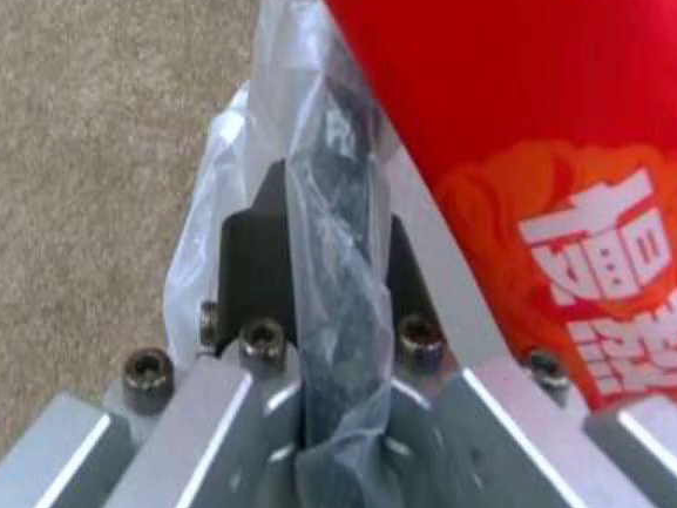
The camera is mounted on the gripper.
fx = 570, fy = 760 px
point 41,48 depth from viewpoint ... 34 centimeters.
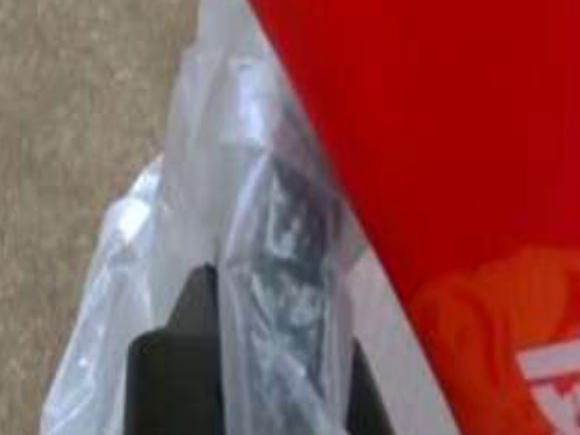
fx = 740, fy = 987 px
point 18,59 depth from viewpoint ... 40 centimeters.
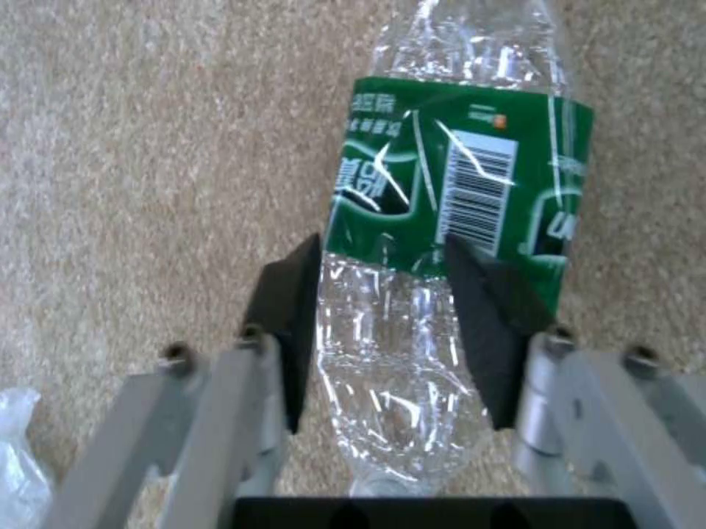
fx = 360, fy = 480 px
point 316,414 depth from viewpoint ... 17 centimeters.
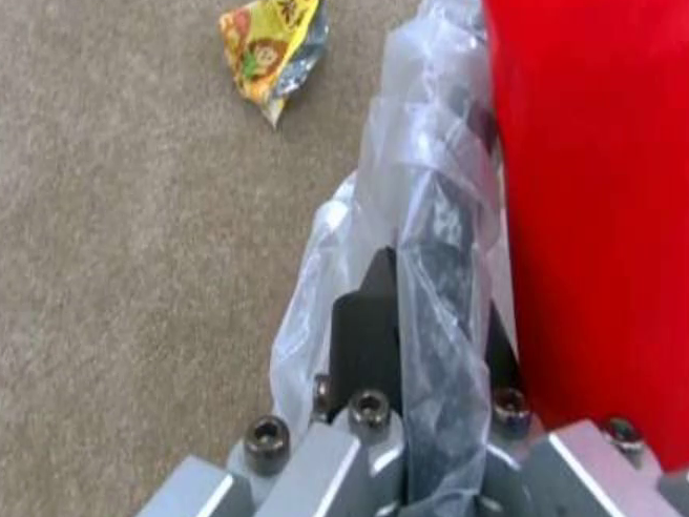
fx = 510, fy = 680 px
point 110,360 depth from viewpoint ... 34 centimeters.
